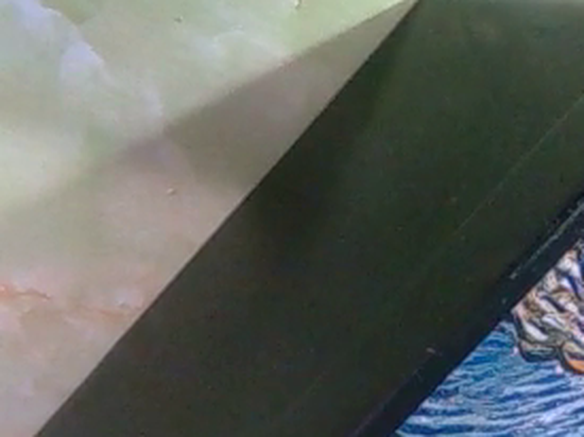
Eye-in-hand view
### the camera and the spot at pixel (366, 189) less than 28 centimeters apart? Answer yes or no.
Yes

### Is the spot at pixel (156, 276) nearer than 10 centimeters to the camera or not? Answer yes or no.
No

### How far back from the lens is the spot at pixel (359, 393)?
10.5 centimeters

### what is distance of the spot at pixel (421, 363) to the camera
10.0 centimeters

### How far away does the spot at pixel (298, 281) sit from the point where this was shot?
14.0 centimeters

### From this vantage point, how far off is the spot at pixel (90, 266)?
17.4 centimeters

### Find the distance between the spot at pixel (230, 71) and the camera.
17.1 centimeters

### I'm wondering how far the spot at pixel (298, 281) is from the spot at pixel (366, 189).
1.9 centimeters

